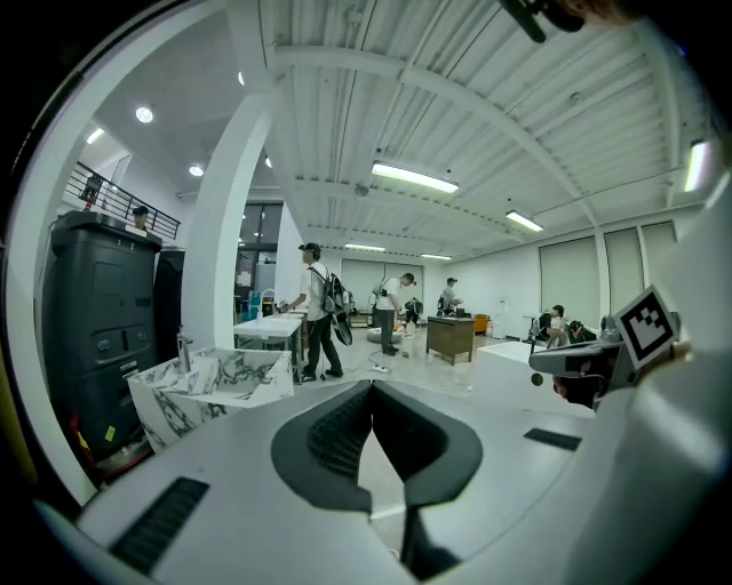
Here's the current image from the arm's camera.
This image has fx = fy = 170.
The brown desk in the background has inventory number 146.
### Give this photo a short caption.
People working in a bright white workshop

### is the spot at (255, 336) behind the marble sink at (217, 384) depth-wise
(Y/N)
Y

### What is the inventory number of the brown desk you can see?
146

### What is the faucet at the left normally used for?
Dispensing water

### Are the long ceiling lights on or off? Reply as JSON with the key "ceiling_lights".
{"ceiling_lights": "on"}

